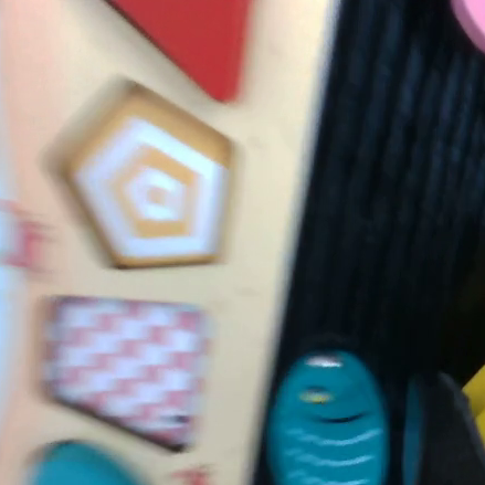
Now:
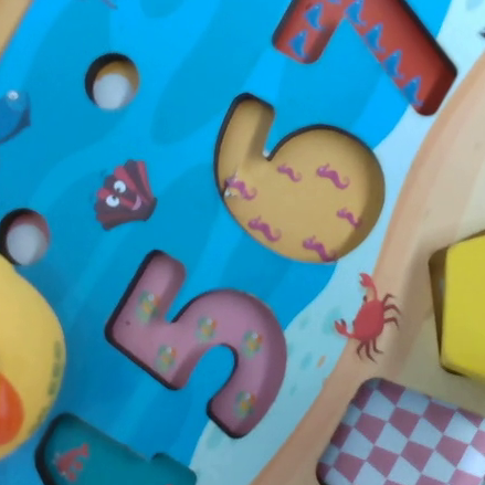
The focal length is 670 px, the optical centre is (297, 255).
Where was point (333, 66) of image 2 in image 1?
out of view
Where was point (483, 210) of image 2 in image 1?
[82, 96]
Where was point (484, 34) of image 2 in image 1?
out of view
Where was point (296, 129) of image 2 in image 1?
out of view
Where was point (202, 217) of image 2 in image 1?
out of view
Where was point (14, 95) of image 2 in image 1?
out of view
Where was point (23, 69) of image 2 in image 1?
out of view
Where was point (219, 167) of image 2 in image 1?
out of view
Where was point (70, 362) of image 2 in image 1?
out of view
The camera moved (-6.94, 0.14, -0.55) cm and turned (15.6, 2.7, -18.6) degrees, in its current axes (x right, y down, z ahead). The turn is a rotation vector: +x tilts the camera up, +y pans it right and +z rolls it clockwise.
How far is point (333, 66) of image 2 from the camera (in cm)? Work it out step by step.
Same point in image 1: out of view, so can't triangulate
Depth by eye ≈ 12.6 cm
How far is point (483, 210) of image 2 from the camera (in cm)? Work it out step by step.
Same point in image 1: (82, 96)
Lens distortion: small
With the camera's turn undone = (82, 96) rotated by (-15.6, -2.7, 18.6) degrees = (88, 214)
Parallax in x = 88 - 483 = -395 px
Pixels from centre = 88 - 297 = -209 px
Depth = (focal length · move right - pixels from centre · move ahead) / parallax = (670 · (-6.94) - (-209) · (-0.55)) / (-395) = (-4649.8 - 114.95) / (-395) = -4764.75 / (-395) = 12.1 cm
